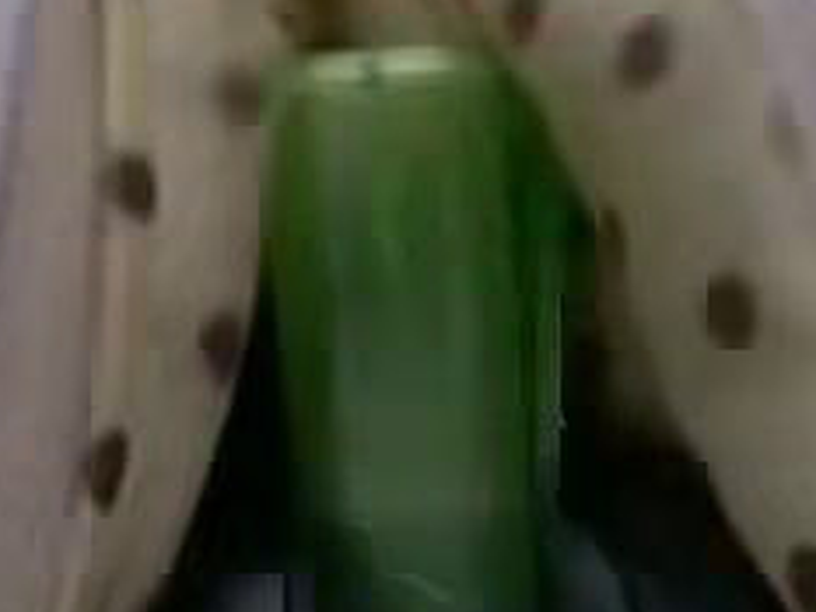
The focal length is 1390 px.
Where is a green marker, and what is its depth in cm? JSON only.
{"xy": [415, 480], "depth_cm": 7.5}
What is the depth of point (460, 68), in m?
0.07
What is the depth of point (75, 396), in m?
0.06
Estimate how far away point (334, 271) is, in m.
0.07
